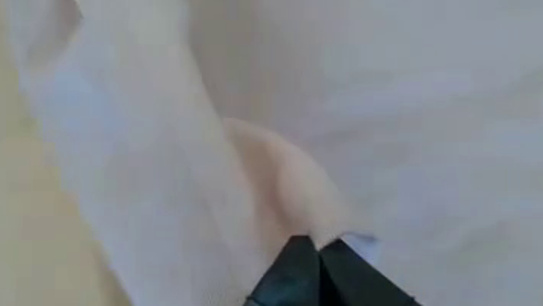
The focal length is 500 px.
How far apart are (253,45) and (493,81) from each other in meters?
0.124

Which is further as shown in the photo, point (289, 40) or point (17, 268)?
point (289, 40)

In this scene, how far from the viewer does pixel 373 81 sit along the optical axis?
25.0 cm

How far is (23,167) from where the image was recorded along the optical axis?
21.9 cm

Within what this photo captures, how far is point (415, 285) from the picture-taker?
0.207m

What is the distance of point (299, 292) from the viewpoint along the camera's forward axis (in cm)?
7.3

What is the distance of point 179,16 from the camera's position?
0.844 feet

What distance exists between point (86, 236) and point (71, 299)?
0.085 feet

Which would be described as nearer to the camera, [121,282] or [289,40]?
[121,282]

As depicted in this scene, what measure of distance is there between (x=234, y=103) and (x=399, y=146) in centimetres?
8.1

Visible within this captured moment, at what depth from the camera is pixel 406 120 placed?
0.242 m

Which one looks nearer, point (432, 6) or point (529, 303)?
point (529, 303)

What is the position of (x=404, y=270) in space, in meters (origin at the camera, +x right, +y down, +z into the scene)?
(0.057, 0.050, 0.210)

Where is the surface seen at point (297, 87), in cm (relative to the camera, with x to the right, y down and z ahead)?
(1.3, -3.2, 24.6)

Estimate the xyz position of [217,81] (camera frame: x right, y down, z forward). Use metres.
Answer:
(-0.026, -0.035, 0.244)

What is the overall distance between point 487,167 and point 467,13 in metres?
0.092

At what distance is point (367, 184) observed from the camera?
22.6 centimetres

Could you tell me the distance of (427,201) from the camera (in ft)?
0.735

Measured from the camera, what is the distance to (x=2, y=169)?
21.8 cm

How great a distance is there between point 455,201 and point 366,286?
163 mm

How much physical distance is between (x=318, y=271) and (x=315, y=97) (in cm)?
16.8
